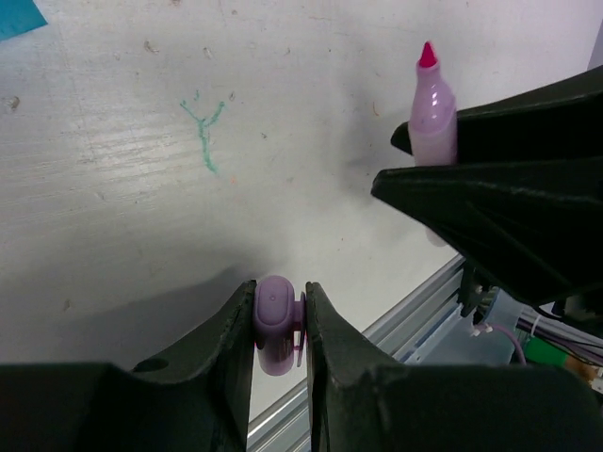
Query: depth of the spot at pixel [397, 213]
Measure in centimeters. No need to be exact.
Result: 23 centimeters, roughly.
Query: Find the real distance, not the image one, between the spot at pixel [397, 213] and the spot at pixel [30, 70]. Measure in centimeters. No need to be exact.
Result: 19 centimeters or so.
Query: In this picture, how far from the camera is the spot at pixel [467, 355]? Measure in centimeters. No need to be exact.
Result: About 48 centimeters.
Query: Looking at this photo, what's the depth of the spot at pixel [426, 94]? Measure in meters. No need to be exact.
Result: I'd estimate 0.12 meters.
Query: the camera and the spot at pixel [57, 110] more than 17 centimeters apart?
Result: No
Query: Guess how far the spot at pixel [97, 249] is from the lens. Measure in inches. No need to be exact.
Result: About 4 inches.
